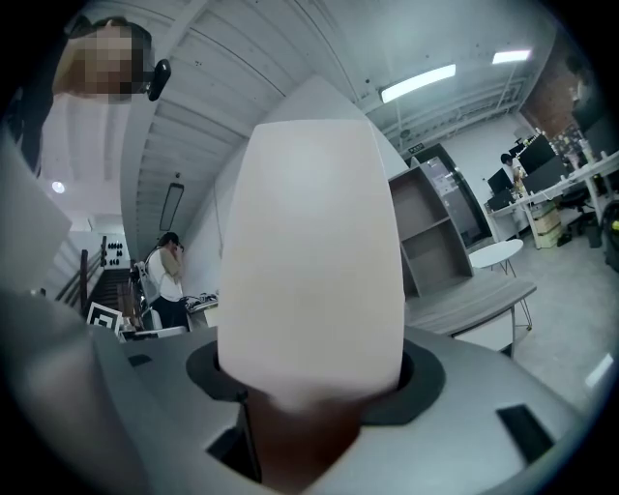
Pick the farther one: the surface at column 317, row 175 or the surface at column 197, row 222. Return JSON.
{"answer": "surface at column 197, row 222"}
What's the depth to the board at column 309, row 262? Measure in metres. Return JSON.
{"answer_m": 0.06}
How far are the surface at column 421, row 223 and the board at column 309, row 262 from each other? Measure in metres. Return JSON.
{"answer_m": 0.81}
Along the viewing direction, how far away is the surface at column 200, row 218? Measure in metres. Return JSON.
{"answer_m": 2.12}
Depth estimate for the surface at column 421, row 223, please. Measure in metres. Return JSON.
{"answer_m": 0.63}
